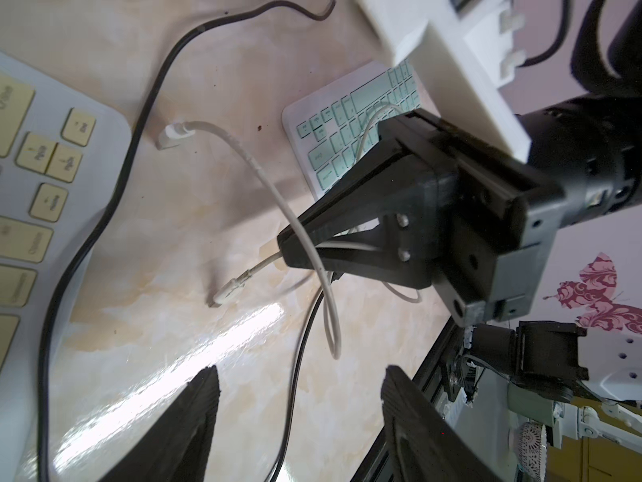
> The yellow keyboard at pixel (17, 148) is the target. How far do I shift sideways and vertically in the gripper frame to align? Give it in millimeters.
Left by 112 millimeters and up by 67 millimeters.
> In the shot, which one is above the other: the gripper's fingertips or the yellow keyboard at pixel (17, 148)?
The yellow keyboard at pixel (17, 148).
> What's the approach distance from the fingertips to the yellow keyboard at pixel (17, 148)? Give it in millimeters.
48 millimeters.
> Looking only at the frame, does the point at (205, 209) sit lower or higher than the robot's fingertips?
Higher.
